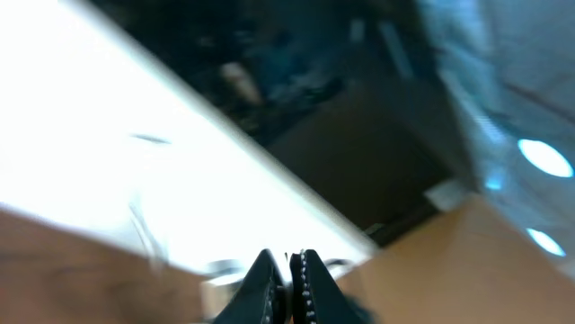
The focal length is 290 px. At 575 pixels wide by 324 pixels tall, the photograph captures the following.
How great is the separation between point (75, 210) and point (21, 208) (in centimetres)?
8.2

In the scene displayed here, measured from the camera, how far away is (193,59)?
524 mm

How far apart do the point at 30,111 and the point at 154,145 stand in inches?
7.03

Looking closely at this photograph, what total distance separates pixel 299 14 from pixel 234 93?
19.2 centimetres

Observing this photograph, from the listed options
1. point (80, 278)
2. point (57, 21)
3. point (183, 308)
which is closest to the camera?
point (57, 21)

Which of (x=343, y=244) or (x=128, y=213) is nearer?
(x=128, y=213)

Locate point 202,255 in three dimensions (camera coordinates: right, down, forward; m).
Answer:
(-0.233, 0.247, 0.778)

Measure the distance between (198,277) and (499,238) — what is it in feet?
2.889

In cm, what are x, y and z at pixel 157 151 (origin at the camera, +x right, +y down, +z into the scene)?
(-24.6, -2.0, 54.3)

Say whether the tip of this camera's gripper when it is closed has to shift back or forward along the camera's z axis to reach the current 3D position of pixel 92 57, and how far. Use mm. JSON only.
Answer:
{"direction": "forward", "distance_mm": 321}

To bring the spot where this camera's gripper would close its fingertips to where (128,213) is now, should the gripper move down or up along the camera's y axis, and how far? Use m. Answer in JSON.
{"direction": "down", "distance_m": 0.075}

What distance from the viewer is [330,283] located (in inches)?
2.77

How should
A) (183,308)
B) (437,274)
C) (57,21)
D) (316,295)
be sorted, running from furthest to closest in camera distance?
(437,274), (183,308), (57,21), (316,295)

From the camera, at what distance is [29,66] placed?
0.402 metres

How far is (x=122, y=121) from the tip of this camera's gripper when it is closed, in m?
0.493

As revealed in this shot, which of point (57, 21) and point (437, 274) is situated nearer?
point (57, 21)

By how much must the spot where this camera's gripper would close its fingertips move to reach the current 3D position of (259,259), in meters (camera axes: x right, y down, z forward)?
(-0.008, -0.006, -0.012)

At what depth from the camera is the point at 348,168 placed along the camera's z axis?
0.826 metres

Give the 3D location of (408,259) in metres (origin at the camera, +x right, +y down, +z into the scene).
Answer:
(0.402, 0.329, 0.986)

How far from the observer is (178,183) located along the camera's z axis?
602 mm

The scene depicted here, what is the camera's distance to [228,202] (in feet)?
2.223

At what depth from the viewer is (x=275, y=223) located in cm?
77.9

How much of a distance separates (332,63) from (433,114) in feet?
1.185

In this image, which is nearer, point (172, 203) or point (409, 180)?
point (172, 203)

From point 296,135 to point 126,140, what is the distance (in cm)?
36.0

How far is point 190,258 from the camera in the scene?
77.1 centimetres

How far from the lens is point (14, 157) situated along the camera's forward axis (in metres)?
0.475
